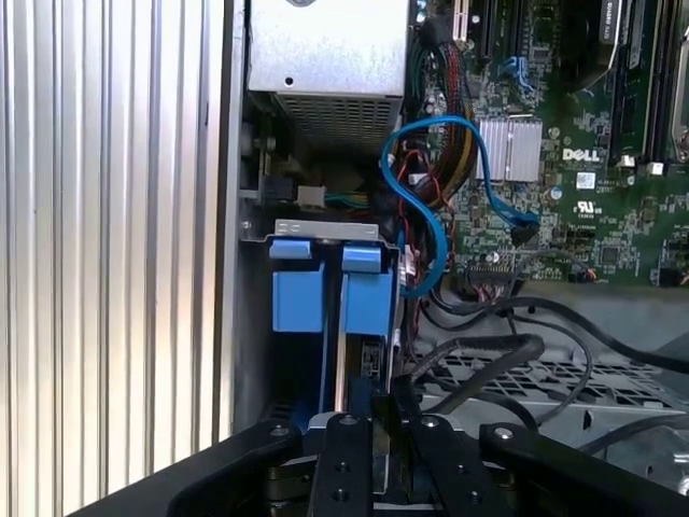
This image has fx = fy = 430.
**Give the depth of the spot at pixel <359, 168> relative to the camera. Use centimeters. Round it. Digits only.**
31

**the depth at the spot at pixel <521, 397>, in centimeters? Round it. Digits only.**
25

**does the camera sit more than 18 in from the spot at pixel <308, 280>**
no

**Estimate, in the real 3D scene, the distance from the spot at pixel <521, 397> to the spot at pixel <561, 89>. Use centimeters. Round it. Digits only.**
22

